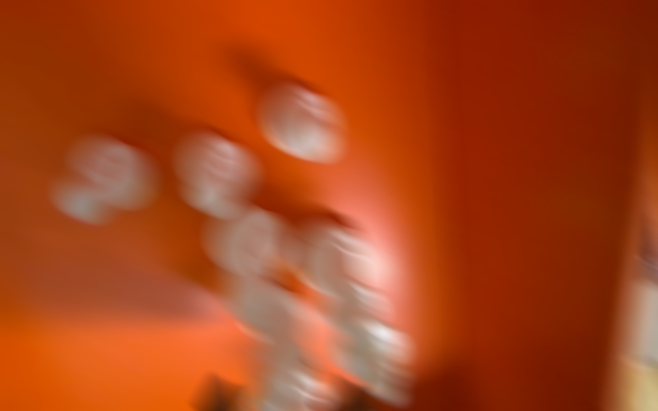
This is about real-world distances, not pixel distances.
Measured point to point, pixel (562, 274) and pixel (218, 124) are 7.8 centimetres apart.
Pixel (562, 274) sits 6.9 centimetres from the camera.
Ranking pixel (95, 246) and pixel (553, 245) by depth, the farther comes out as pixel (95, 246).
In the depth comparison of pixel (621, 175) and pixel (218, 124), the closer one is pixel (621, 175).
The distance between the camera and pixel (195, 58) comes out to 8.0 centimetres.
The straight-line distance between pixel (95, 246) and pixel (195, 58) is 5.6 centimetres.
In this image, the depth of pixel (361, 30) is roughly 8.6 centimetres.
